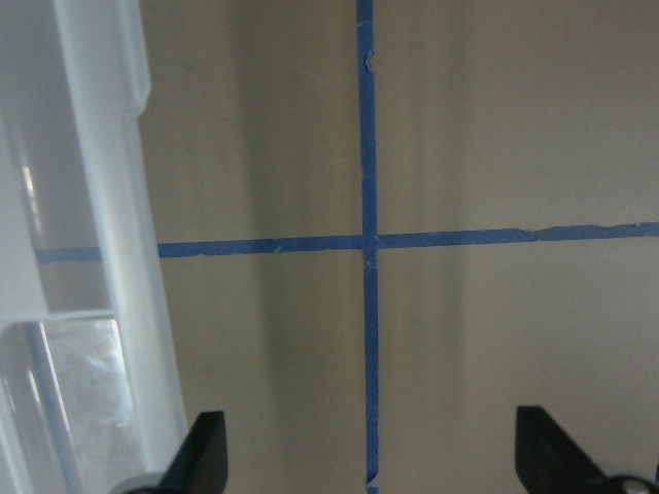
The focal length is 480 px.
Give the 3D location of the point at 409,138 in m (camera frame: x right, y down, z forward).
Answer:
(0.050, -0.070, 0.307)

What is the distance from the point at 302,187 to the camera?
314 millimetres

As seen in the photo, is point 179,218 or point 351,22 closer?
point 351,22

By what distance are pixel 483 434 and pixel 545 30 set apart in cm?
29.3

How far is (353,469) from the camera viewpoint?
1.249 feet

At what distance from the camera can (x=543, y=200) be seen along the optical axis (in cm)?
32.3

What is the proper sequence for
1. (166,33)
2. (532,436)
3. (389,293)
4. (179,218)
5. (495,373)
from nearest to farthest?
(532,436)
(166,33)
(179,218)
(389,293)
(495,373)

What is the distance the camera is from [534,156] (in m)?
0.315

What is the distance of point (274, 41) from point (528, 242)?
0.213m

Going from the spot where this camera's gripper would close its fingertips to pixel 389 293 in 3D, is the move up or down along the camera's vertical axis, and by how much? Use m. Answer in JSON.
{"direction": "up", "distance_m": 0.025}

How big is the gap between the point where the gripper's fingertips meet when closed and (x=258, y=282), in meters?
0.185

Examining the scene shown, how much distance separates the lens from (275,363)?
1.149ft

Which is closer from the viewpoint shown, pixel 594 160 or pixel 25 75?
pixel 25 75

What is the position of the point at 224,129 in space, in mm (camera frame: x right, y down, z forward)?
(-67, -74, 300)

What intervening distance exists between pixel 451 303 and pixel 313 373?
4.45 inches

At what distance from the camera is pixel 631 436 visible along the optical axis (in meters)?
0.384

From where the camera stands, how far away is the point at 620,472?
15.43 inches

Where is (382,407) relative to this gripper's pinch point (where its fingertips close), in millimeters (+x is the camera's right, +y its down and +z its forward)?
(27, 64, 205)

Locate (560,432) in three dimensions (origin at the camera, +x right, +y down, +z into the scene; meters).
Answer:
(0.060, 0.049, 0.126)

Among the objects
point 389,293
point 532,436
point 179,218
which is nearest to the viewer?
point 532,436

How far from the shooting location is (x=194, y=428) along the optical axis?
0.435 feet

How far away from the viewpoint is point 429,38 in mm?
291

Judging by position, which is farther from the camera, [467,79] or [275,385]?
[275,385]

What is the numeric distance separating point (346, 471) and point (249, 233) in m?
0.209

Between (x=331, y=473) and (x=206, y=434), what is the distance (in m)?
0.285

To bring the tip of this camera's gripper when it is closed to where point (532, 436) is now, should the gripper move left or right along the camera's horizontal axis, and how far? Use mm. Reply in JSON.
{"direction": "right", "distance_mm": 44}

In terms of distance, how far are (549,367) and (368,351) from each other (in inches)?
5.47
